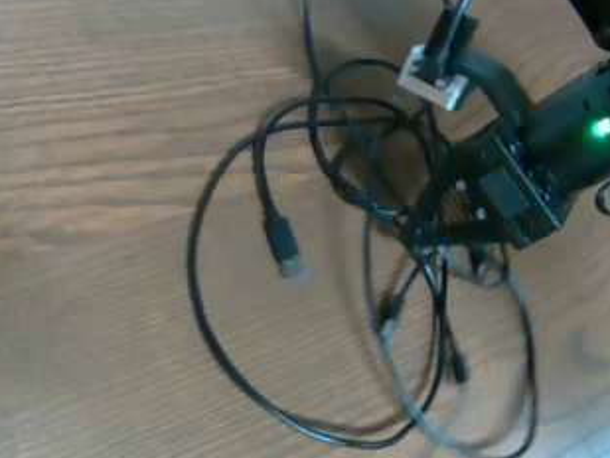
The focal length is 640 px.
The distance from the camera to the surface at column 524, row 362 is 502 mm.
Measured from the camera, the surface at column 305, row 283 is 420 mm away.
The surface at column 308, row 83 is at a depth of 494 mm.
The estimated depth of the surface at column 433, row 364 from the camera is 452 mm.
